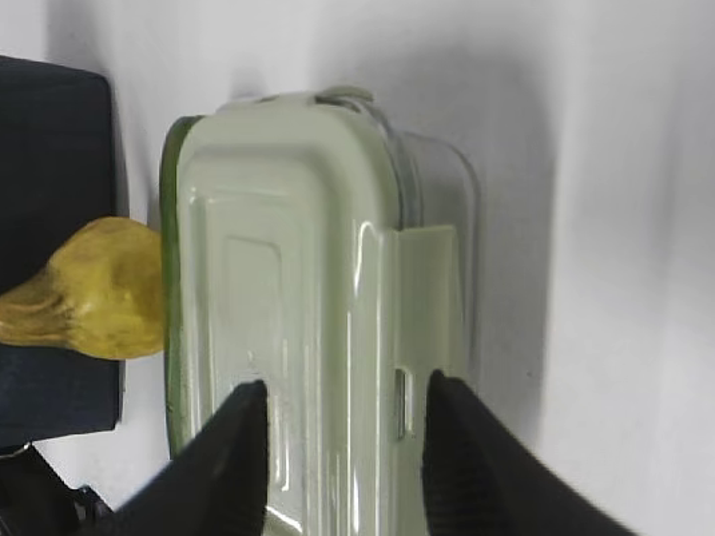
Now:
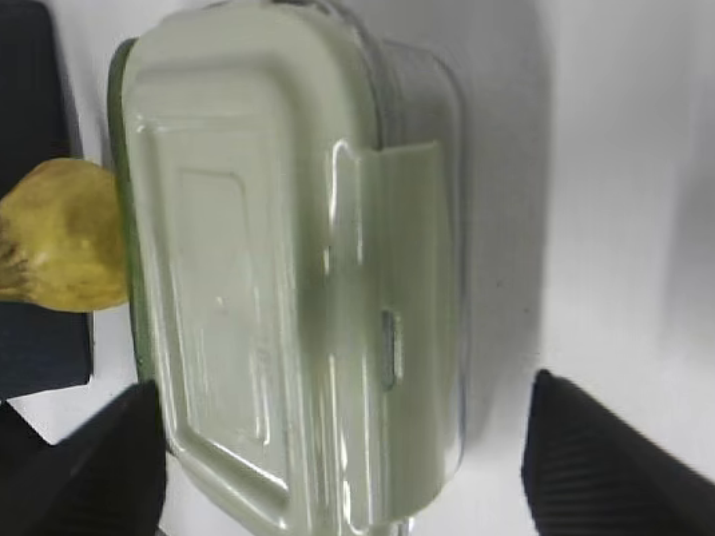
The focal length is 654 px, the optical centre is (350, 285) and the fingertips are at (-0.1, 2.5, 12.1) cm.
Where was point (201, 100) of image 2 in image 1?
[248, 180]
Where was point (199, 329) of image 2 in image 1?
[230, 380]
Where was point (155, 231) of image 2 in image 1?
[198, 289]
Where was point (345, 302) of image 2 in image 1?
[363, 360]
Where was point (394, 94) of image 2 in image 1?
[415, 181]
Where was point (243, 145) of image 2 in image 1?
[283, 219]
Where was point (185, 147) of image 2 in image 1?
[231, 218]
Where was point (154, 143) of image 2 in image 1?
[203, 212]
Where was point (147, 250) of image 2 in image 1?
[189, 305]
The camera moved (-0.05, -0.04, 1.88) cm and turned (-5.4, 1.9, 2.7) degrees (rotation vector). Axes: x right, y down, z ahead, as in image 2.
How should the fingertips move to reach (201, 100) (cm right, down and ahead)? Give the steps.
In image 1: (248, 180)
Lens distortion: small
Corrected for the turn = (248, 180) rotated by (5.4, -1.9, -2.7) degrees = (217, 120)
Parallax in y = 120 − 100 = 20 px
Pixels from centre = 120 − 285 = -165 px
Depth = (focal length × move down − pixels from centre × move ahead) / parallax = (654 × (-0.04) − (-165) × 1.88) / 20 = (-26.16 − (-310.2)) / 20 = 284.04 / 20 = 14.2 cm
Right of the camera = (x − centre x) × depth / focal length = (201 − 350) × 14.2 / 654 = -3.2 cm
Down from the camera = (y − centre y) × depth / focal length = (100 − 285) × 14.2 / 654 = -4.0 cm
Offset = (right, down, depth) − fingertips = (-3.2, -4.0, 14.2) − (-0.1, 2.5, 12.1) = (-3.1, -6.5, 2.1) cm
Between the fingers? no
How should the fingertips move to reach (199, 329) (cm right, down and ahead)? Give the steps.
In image 1: (230, 380)
Lens distortion: small, but the point shifts too little to triangulate reliably
Estimated depth ≈ 18.1 cm
Right of the camera = (x − centre x) × depth / focal length = (199 − 350) × 18.1 / 654 = -4.2 cm
Down from the camera = (y − centre y) × depth / focal length = (329 − 285) × 18.1 / 654 = 1.2 cm
Offset = (right, down, depth) − fingertips = (-4.2, 1.2, 18.1) − (-0.1, 2.5, 12.1) = (-4.1, -1.3, 6.0) cm
Between the fingers? no
